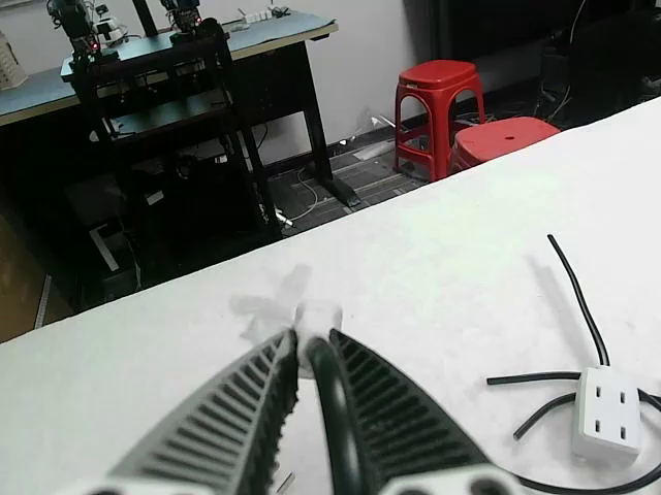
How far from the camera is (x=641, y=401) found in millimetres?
271

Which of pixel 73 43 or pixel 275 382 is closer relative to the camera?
pixel 275 382

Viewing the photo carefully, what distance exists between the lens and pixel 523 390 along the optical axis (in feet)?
0.954

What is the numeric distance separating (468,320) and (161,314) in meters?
0.262

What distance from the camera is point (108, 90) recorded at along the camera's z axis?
1.054 m

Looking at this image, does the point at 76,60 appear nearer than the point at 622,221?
No

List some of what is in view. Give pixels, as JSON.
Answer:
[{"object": "plug", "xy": [319, 312]}]

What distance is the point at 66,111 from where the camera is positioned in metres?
1.209

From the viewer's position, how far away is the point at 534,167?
20.01 inches

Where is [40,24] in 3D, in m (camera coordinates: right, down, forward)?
(-0.823, -0.636, 1.317)

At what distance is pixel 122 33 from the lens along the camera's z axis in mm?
1091

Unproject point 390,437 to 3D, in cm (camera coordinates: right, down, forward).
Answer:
(1.1, 3.5, 8.6)

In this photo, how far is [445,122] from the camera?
1.534m

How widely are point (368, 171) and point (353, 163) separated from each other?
10.0 cm

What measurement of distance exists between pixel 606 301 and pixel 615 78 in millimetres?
1397

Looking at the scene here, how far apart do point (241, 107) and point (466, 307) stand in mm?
847

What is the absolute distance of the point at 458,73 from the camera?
4.852 ft
